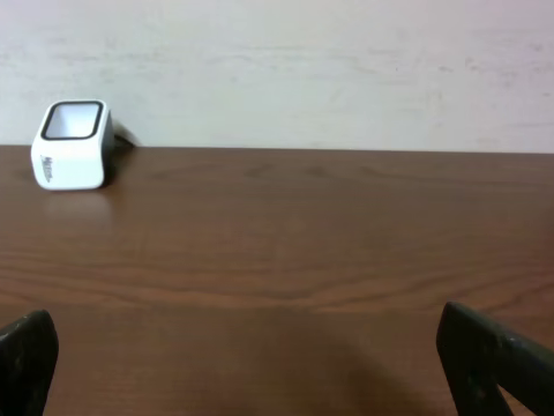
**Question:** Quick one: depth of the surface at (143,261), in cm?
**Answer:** 35.3

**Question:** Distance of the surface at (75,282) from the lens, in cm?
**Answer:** 32.4

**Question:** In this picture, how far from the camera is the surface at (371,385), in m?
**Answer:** 0.262

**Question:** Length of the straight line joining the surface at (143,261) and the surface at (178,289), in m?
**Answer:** 0.054

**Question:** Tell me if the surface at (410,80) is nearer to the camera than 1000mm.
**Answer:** Yes.

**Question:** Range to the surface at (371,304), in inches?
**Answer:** 12.9

